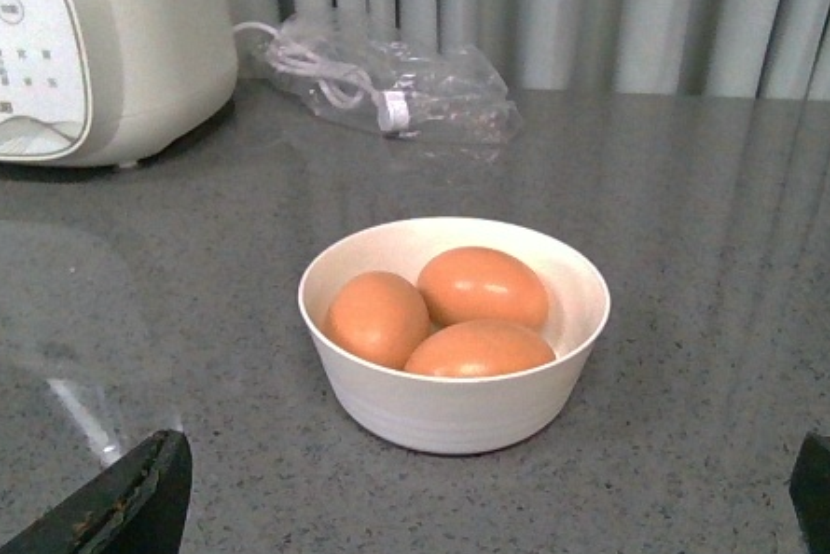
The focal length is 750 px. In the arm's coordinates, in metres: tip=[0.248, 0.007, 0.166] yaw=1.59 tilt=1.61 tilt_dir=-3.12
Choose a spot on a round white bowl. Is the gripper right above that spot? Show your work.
Round white bowl: at (456, 401)
Where the gripper would land: below the image
Gap right in the image ≈ 0.001 m
Gap up in the image ≈ 0.120 m
Image right, in the arm's axes = (cos(yaw), sin(yaw)) = (cos(1.59), sin(1.59)) = (-0.019, 1.000)
Image up, in the arm's axes = (-sin(yaw), cos(yaw)) = (-1.000, -0.019)
Move = gap right × image right + gap up × image up = 0.001 × (-0.019, 1.000) + 0.120 × (-1.000, -0.019) = (-0.120, -0.001) m
New position = tip + move = (0.248, 0.007) + (-0.120, -0.001) = (0.128, 0.006) m
Length of the move = √((-0.120)² + (-0.001)²) = 0.120 m
Lined up (within 0.02 m)? 0.120 ≥ 0.02, so no
